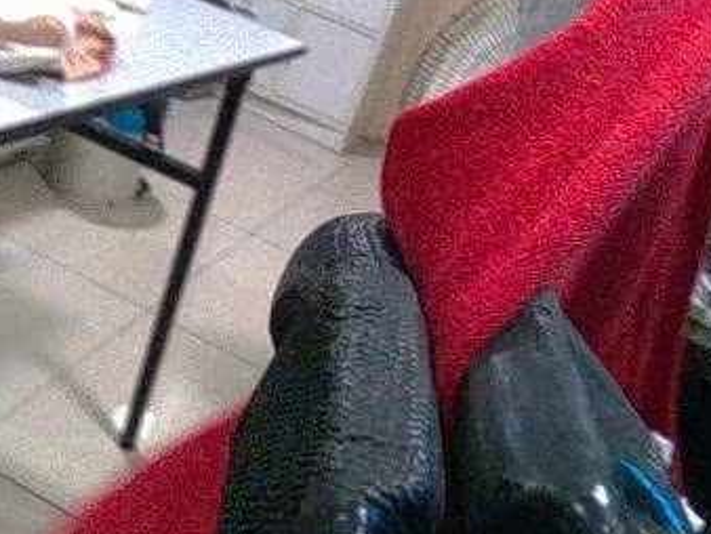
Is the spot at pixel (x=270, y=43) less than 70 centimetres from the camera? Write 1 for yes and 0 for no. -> 0
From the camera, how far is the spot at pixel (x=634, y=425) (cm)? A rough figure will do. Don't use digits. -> seven centimetres
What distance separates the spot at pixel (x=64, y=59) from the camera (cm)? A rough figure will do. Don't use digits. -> sixty-nine centimetres
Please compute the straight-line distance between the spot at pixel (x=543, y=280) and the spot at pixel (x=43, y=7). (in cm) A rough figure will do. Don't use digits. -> sixty-five centimetres
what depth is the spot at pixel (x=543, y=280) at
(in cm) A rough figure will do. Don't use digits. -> seven centimetres
